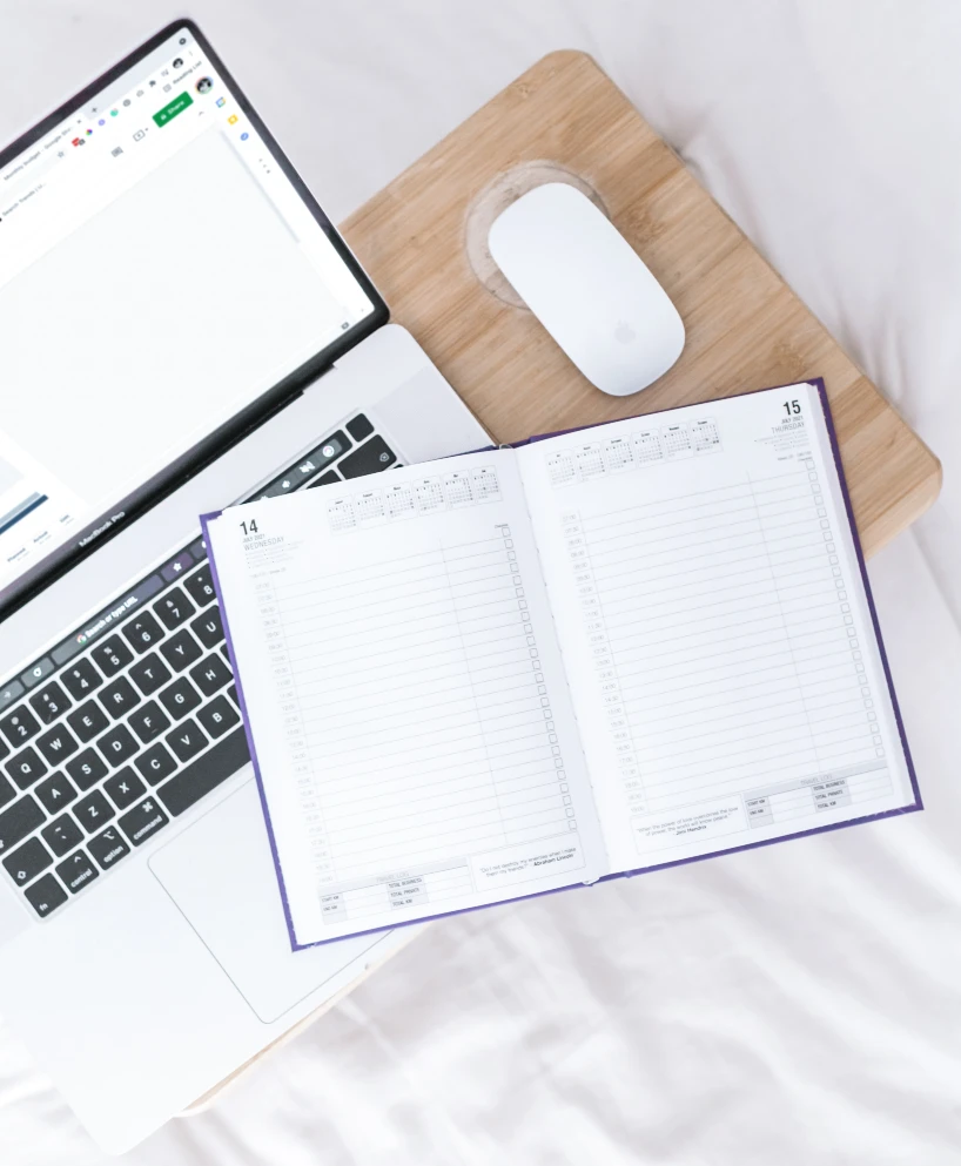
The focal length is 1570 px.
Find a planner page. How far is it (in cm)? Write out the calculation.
Position in the image: (404, 696)
Opposite edges: (358, 482), (450, 908)
Span in pixels = √((450 − 358)² + (908 − 482)²) = 436 px
Real span ≈ 20.5 cm
Depth = focal length × real span / span in pixels = 1570 × 20.5 / 436 = 73.8 cm
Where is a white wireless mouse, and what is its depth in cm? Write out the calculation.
Position in the image: (586, 288)
Opposite edges: (518, 199), (657, 377)
Span in pixels = √((657 − 518)² + (377 − 199)²) = 226 px
Real span ≈ 10.9 cm
Depth = focal length × real span / span in pixels = 1570 × 10.9 / 226 = 75.7 cm
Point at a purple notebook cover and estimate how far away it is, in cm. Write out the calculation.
Position in the image: (640, 870)
Opposite edges: (264, 811), (875, 618)
Span in pixels = √((875 − 264)² + (811 − 618)²) = 641 px
Real span ≈ 30.4 cm
Depth = focal length × real span / span in pixels = 1570 × 30.4 / 641 = 74.5 cm
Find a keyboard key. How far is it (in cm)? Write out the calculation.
Position in the image: (205, 773)
Opposite edges: (166, 806), (246, 740)
Span in pixels = √((246 − 166)² + (806 − 740)²) = 104 px
Real span ≈ 5.0 cm
Depth = focal length × real span / span in pixels = 1570 × 5.0 / 104 = 75.5 cm
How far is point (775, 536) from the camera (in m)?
0.741
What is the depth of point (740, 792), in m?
0.735
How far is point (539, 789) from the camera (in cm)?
73.5
